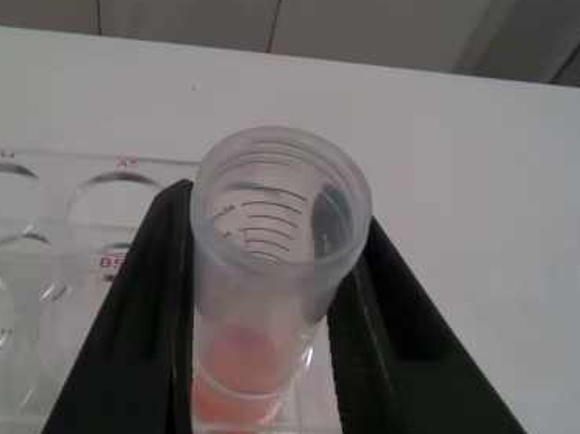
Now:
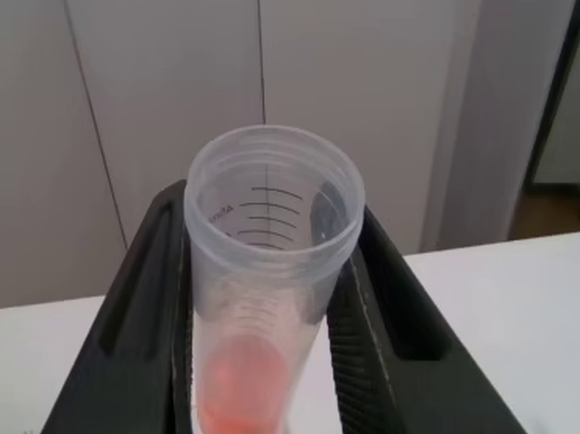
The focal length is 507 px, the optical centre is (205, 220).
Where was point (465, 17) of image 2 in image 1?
out of view
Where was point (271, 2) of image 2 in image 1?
out of view
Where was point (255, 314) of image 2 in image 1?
moved
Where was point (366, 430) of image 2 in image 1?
on the gripper
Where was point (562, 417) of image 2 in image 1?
out of view
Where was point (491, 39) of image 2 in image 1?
out of view
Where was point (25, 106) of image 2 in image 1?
out of view
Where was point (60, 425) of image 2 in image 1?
on the gripper
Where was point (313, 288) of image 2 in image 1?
on the gripper
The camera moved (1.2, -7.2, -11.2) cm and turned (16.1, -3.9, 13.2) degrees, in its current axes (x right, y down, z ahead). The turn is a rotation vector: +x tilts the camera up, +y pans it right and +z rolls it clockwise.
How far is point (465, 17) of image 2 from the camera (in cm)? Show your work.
Same point in image 1: out of view, so can't triangulate
Depth by eye ≈ 83.2 cm
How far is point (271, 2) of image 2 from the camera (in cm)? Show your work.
Same point in image 1: out of view, so can't triangulate
Depth by eye ≈ 101.3 cm
